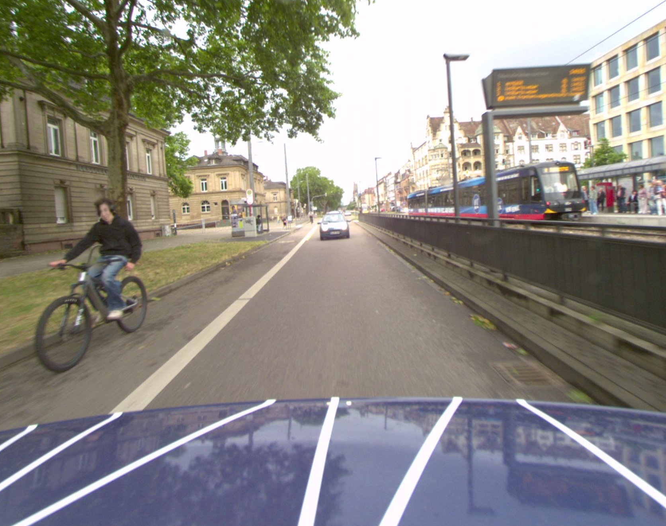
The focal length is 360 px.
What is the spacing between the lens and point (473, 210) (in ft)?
89.5

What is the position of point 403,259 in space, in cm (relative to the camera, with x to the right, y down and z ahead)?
(210, -12, 1082)

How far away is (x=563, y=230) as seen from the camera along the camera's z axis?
1737 centimetres

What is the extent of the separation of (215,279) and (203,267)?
220 cm

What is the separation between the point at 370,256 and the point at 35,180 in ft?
60.1

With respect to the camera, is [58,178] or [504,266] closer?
[504,266]

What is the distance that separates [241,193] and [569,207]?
5117 cm

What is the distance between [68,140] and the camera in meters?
21.0

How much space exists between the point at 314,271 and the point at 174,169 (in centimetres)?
3463

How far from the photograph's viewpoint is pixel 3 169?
57.7ft

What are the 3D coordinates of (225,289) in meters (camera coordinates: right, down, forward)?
(-2.45, 0.59, 8.47)

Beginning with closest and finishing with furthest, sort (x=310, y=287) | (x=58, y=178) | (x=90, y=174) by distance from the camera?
(x=310, y=287)
(x=58, y=178)
(x=90, y=174)

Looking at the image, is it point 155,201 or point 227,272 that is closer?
point 227,272

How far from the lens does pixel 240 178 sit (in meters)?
59.8

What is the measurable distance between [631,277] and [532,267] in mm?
1617

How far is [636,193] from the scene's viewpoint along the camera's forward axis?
19.9 meters

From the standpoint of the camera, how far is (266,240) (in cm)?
2275

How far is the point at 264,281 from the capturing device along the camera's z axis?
926 cm

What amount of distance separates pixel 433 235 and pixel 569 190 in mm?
12825

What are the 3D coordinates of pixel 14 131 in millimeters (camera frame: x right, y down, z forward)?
(-15763, -6505, 17389)

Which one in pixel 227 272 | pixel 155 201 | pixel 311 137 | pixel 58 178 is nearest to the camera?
pixel 227 272

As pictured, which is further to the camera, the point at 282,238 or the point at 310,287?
the point at 282,238

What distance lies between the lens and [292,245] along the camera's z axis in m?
19.3
